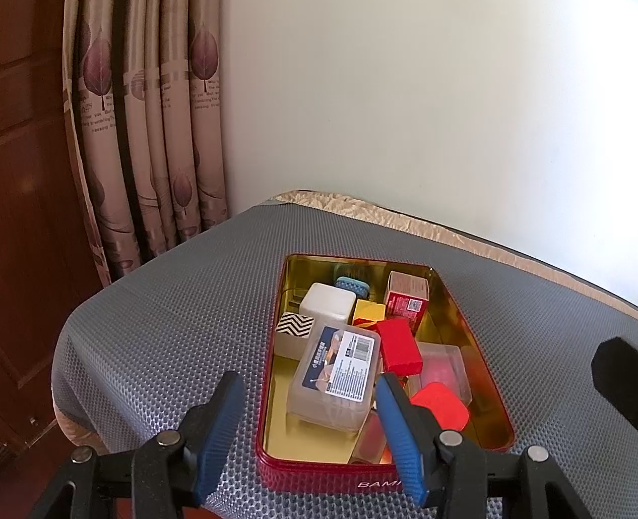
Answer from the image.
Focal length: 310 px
What is the distance between the camera and the red carton seen at <408, 293>?
Options: 310 millimeters | 1148 millimeters | 2207 millimeters | 597 millimeters
Answer:
310 millimeters
closer to camera: the zigzag-patterned box seen at <294, 329> or the white cube seen at <326, 301>?
Options: the zigzag-patterned box | the white cube
Answer:
the zigzag-patterned box
I'd like to know which is nearer the camera: the red rounded lid seen at <441, 408> or the curtain seen at <147, 122>.
Options: the red rounded lid | the curtain
Answer:
the red rounded lid
depth of the red block seen at <397, 346>
Options: 457 millimeters | 255 millimeters | 1468 millimeters | 819 millimeters
Answer:
255 millimeters
Give the 3D distance separating the red carton seen at <408, 293> and the curtain seen at <147, 122>.
Options: 702 millimeters | 1655 millimeters | 1078 millimeters
Answer:
702 millimeters
Could you tell me how far apart the red tin seen at <314, 473> and the zigzag-patterned box seen at <294, 329> really are?
Options: 136 millimeters | 647 millimeters | 1415 millimeters | 296 millimeters
Answer:
136 millimeters
Give the depth of the red tin seen at <314, 473> relative to the camera.
Options: 77 millimeters | 144 millimeters
Answer:
144 millimeters
